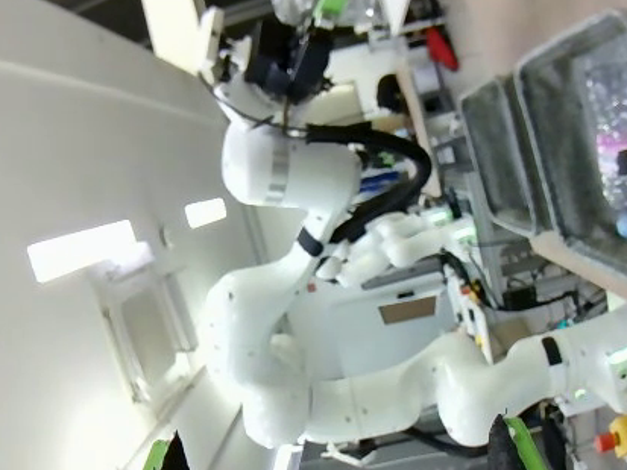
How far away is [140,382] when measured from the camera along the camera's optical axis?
273.3 cm

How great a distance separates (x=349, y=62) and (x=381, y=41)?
431 millimetres

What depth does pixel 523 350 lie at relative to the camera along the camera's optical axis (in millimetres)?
874

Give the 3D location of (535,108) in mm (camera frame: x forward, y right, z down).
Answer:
(595, 252, -150)

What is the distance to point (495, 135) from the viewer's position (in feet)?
3.073

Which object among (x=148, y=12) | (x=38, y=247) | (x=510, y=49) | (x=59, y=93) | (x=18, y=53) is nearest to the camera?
(x=510, y=49)

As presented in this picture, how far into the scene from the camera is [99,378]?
8.123ft

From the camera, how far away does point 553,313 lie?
2444mm

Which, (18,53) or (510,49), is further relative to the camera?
(18,53)

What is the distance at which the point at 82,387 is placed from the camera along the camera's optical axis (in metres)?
2.331

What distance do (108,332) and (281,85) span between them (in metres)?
2.435

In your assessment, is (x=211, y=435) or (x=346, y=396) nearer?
(x=346, y=396)

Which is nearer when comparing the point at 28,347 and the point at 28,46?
the point at 28,347

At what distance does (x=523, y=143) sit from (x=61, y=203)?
2517 mm

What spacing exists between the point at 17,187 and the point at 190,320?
5.557ft

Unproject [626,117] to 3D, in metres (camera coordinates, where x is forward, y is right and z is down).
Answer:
(0.457, 0.290, -0.117)

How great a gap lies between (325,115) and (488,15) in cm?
545.8

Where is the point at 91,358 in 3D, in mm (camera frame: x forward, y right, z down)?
(2477, -1067, 575)

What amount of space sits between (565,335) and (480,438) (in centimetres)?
23.2

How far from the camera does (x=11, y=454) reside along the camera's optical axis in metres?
1.742

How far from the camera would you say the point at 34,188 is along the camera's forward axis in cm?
244.0

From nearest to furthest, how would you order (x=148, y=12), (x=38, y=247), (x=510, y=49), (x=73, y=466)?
(x=510, y=49)
(x=73, y=466)
(x=38, y=247)
(x=148, y=12)

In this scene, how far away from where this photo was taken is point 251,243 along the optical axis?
5799mm
